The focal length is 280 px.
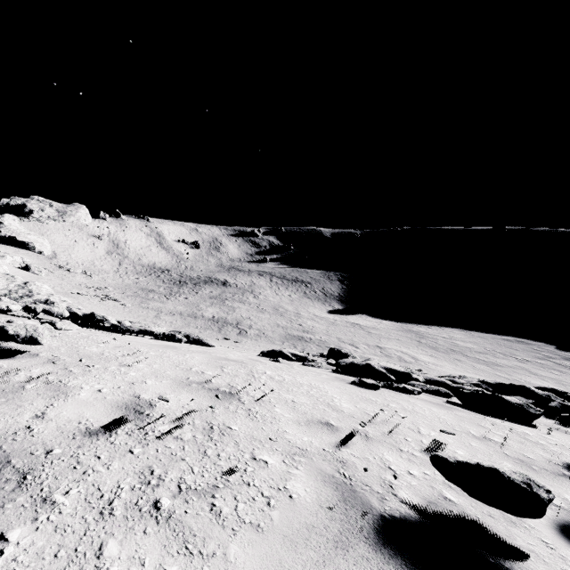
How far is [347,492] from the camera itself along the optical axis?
2.16 meters

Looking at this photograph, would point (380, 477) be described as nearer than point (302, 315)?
Yes

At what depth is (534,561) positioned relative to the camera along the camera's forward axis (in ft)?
5.96

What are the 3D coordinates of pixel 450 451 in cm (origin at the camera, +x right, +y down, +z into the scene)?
(185, 186, 319)

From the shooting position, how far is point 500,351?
37281mm

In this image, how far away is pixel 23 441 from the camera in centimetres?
211

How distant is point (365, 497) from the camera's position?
214 centimetres

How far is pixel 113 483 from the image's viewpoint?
1860 mm

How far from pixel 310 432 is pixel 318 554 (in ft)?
4.80

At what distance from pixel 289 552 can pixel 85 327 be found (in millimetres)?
9509

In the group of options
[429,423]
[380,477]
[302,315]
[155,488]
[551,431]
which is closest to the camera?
[155,488]

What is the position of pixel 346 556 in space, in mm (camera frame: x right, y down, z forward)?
(345, 1532, 1610)

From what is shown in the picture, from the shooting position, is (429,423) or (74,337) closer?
(429,423)

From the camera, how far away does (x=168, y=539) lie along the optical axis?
153 cm

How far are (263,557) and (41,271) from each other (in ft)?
181

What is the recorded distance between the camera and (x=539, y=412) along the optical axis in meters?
5.21

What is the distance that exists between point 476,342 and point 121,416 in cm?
4867

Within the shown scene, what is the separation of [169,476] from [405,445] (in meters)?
2.43

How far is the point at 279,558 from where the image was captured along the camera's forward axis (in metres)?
1.53

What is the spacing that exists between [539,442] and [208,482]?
4.72 meters

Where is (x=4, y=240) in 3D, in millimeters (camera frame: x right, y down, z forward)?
(-55582, -8721, 56375)

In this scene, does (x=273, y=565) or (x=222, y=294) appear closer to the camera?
(x=273, y=565)

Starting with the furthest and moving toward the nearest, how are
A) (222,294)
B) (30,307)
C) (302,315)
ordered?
(222,294) > (302,315) > (30,307)
